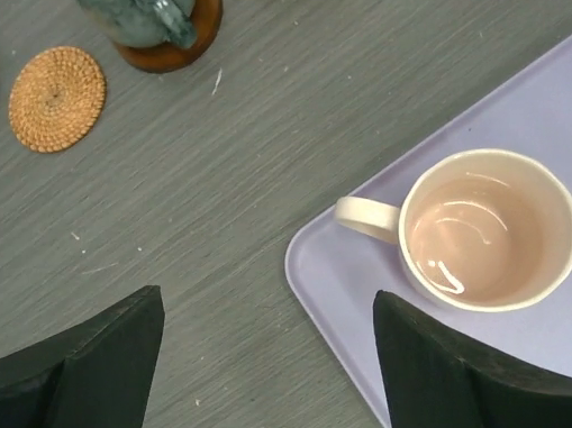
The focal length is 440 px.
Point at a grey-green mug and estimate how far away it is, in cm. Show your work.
Position in the image: (142, 10)
Opposite edges: (84, 11), (191, 11)
Span in the image = 191 - 84 = 107 px
Physical span ≈ 8.2 cm
Distance from the camera = focal length · physical span / span in the image = 440 · 8.2 / 107 = 33.7 cm
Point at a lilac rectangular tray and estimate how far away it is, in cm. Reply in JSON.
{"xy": [561, 114], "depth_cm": 30.9}
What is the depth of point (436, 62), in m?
0.339
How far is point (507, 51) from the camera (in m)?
0.327
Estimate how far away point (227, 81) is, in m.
0.380
